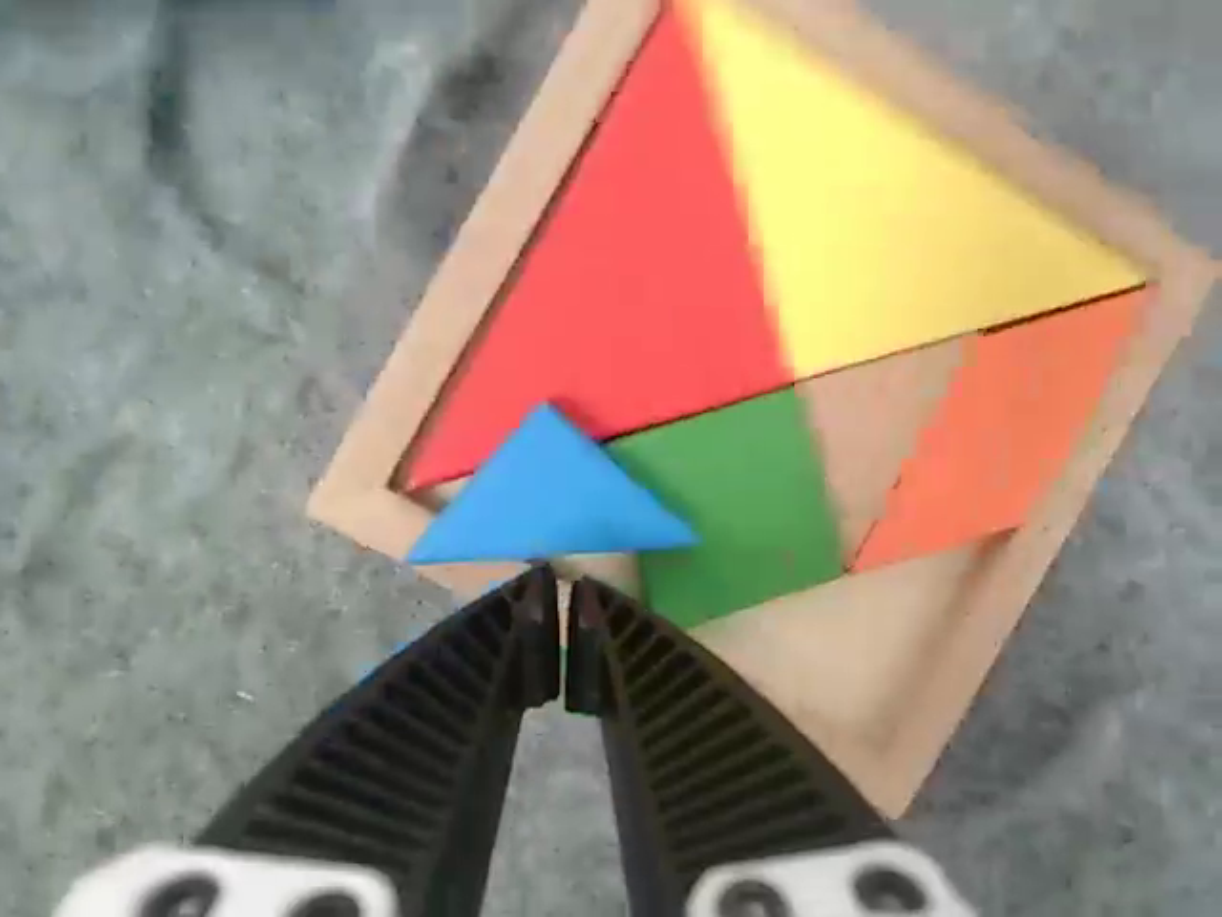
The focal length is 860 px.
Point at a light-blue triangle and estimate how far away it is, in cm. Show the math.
Pixel: (543, 501)
Edges: (542, 403), (554, 556)
Apparent size = √((554 − 542)² + (556 − 403)²) = 153 px
Physical size ≈ 2.5 cm
Distance from the camera = focal length × physical size / apparent size = 860 × 2.5 / 153 = 14.1 cm
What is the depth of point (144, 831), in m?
0.149
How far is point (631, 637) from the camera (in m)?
0.114
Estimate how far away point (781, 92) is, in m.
0.146
